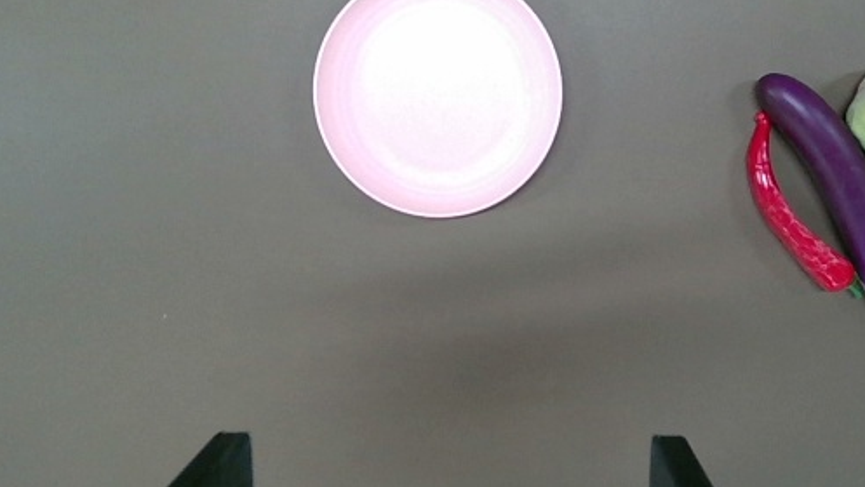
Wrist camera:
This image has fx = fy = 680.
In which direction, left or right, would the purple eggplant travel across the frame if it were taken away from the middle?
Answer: right
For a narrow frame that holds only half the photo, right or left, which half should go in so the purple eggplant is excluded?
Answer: left
